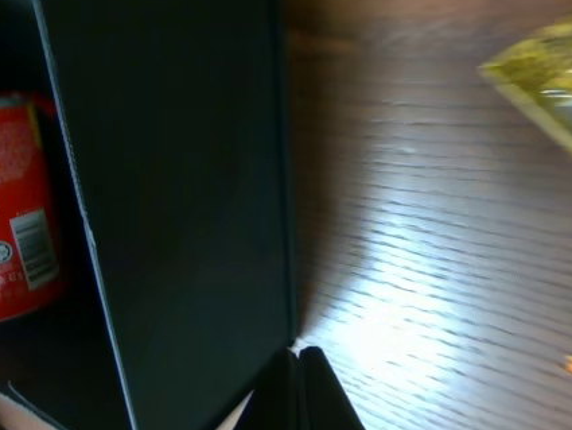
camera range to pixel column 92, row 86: 8.7 centimetres
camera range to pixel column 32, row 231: 20.7 centimetres
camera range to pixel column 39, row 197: 20.8 centimetres
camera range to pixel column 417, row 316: 15.1 centimetres
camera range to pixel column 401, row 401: 16.6 centimetres
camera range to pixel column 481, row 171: 12.5 centimetres
